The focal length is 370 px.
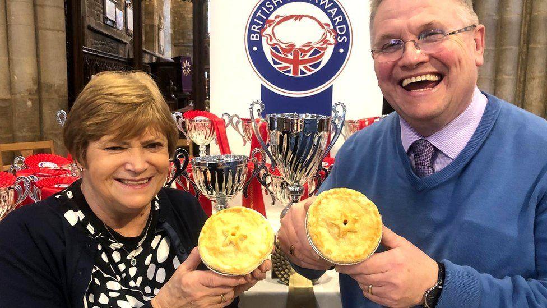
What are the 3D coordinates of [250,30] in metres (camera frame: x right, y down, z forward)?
(-0.17, -0.90, 2.69)

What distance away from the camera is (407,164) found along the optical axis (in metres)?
1.17

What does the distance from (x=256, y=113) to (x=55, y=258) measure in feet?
6.06

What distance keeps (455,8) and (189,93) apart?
939 cm

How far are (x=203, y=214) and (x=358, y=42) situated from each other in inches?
71.7

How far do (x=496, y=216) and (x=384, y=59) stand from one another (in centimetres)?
55

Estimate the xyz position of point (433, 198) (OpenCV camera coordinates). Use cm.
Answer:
(48, 13, 110)

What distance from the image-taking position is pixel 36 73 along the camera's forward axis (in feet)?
15.5

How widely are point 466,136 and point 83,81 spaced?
681cm

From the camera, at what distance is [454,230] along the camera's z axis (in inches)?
41.8

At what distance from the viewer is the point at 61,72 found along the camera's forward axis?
4941 mm

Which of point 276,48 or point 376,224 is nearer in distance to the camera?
point 376,224

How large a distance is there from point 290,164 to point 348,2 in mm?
1685

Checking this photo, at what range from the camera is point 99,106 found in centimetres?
117

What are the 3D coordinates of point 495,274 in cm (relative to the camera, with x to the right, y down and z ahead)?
(62, 34, 103)

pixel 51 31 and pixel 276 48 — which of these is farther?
pixel 51 31

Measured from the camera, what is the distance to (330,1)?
8.74ft

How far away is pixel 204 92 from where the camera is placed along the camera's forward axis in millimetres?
7156

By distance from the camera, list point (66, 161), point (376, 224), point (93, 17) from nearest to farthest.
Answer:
1. point (376, 224)
2. point (66, 161)
3. point (93, 17)

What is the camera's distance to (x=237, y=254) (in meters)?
0.92

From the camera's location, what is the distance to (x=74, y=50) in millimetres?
6223

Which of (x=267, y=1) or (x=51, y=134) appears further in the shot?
(x=51, y=134)

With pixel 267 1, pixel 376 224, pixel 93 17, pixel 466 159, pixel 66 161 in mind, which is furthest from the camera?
pixel 93 17
